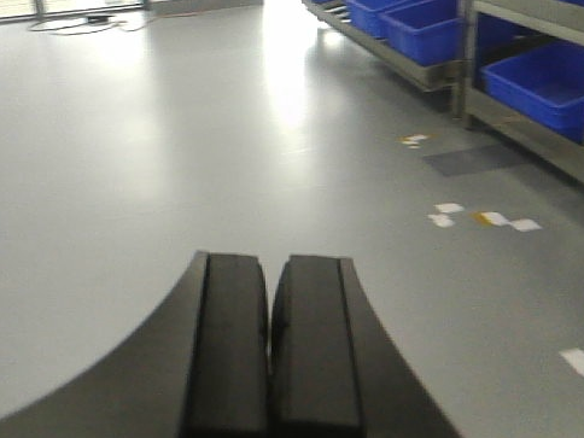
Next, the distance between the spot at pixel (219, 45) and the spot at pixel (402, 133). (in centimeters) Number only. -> 168.9
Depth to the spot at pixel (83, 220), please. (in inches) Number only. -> 74.0
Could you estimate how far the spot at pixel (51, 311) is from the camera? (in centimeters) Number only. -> 150.8
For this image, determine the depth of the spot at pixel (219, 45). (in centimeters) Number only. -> 360.1
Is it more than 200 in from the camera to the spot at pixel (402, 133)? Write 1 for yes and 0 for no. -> 0
